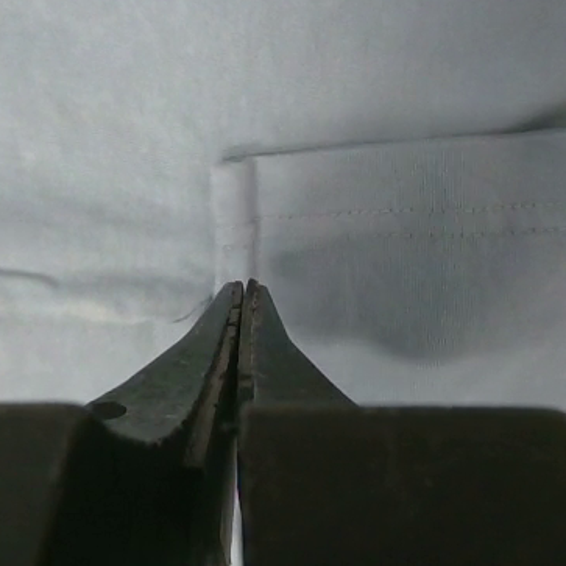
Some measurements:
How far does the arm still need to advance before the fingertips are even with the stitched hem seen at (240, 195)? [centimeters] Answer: Something like 3 centimeters.
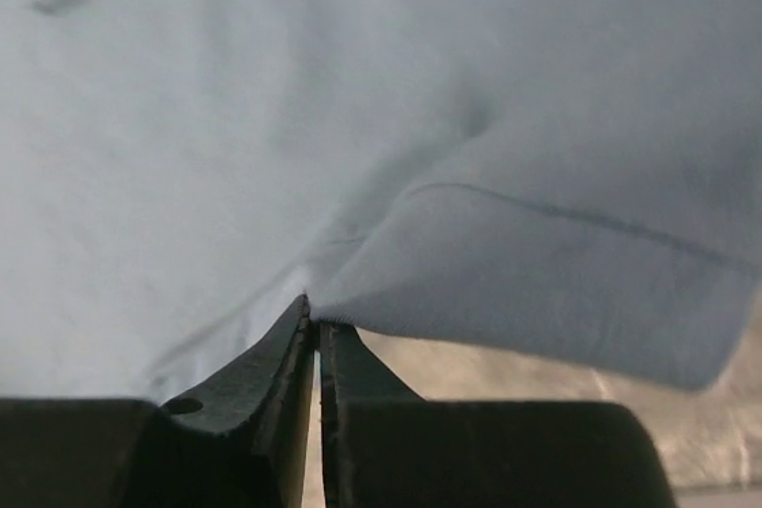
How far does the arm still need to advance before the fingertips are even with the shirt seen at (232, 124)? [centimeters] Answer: Something like 8 centimeters.
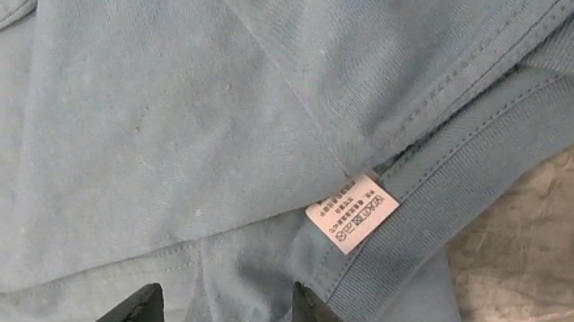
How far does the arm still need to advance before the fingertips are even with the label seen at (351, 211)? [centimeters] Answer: Something like 4 centimeters.
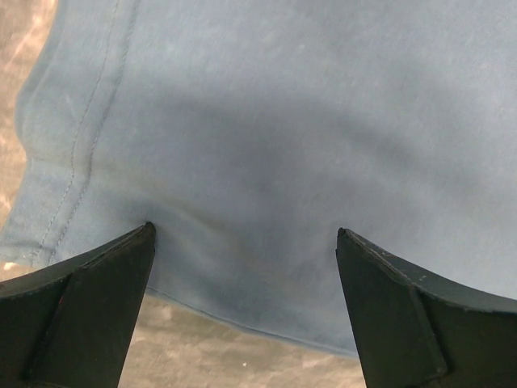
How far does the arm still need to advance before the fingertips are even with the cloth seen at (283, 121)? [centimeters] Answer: Something like 4 centimeters.
